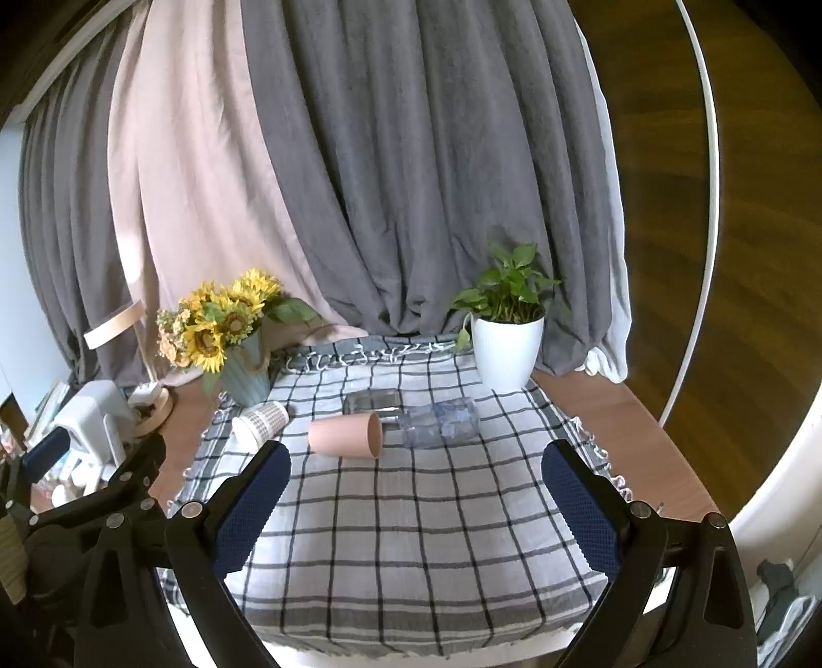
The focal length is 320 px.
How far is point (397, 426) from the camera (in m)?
0.547
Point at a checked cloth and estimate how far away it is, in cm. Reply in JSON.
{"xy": [437, 551], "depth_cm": 33.6}
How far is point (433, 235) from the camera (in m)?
0.580
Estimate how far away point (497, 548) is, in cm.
32.9
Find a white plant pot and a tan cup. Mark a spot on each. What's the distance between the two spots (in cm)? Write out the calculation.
White plant pot: at (506, 351), depth ≈ 54.4 cm
Tan cup: at (355, 434), depth ≈ 45.5 cm
Gap across the image ≈ 28.0 cm
Depth gap = 54.4 - 45.5 = 8.9 cm
Straight-line distance = √(gap across the image² + depth gap²) = √(28.0² + 8.9²) = 29.4 cm
